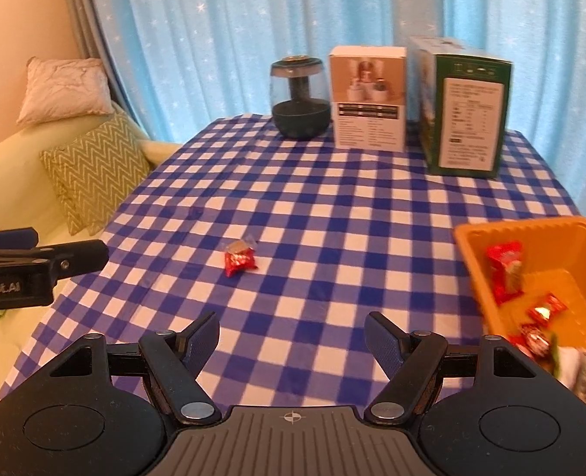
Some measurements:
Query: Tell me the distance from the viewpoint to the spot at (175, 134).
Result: around 131.2 cm
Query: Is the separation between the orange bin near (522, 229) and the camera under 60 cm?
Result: yes
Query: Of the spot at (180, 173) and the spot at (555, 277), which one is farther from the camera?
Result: the spot at (180, 173)
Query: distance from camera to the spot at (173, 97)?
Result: around 119.7 cm
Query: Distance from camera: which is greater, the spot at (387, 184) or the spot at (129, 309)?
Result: the spot at (387, 184)
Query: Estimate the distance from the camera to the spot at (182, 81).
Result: around 112.6 cm
